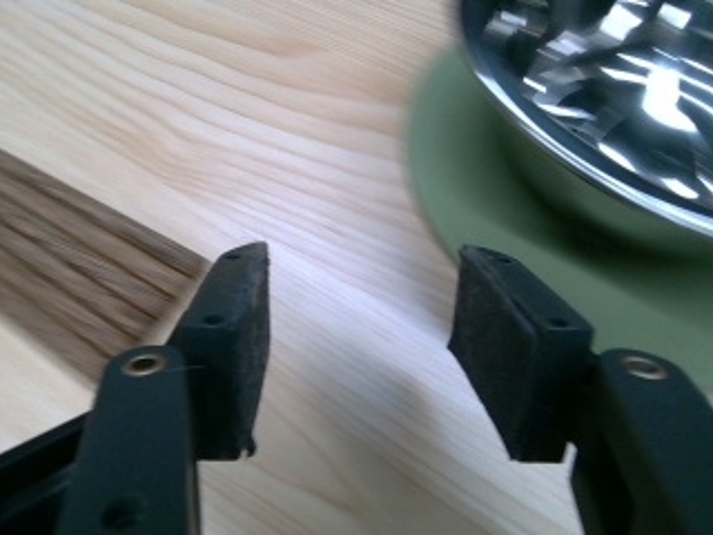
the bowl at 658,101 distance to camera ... 15.8 centimeters
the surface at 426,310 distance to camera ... 13.8 centimeters
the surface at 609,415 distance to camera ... 6.4 centimeters
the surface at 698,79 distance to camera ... 16.2 centimeters
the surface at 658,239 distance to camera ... 12.7 centimeters
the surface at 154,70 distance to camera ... 18.3 centimeters
